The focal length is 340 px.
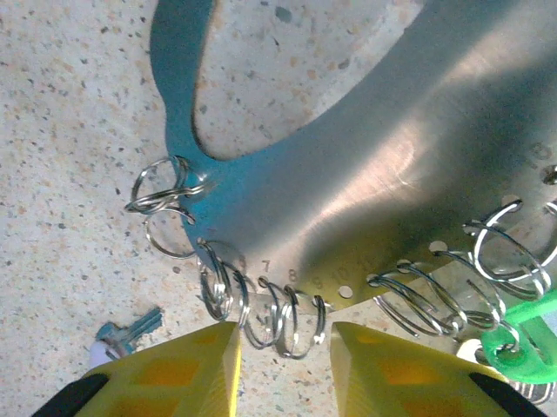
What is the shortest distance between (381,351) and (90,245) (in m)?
0.135

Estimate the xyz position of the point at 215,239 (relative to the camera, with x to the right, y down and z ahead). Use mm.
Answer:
(-23, 10, 124)

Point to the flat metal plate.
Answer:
(392, 156)

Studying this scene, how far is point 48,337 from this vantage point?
0.625ft

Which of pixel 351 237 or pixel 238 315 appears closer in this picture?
pixel 351 237

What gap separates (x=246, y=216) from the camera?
0.116m

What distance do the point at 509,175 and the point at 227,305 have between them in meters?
0.100

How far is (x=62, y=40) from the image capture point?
0.127m

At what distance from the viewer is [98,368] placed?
0.067m

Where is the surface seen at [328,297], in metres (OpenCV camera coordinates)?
(0.016, 0.028, 0.112)

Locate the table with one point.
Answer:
(70, 130)

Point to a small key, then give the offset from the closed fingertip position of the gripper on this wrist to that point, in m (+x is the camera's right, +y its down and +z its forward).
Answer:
(131, 328), offset (-0.070, 0.019, 0.063)

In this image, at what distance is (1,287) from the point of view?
7.70 inches

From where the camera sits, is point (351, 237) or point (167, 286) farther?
point (167, 286)

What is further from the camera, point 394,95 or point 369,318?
point 369,318

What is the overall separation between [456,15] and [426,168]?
1.42 inches

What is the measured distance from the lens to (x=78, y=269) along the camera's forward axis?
0.162 meters

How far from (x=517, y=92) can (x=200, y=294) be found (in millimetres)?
119

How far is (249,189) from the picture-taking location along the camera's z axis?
0.370ft

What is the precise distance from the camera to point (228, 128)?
11.0 cm
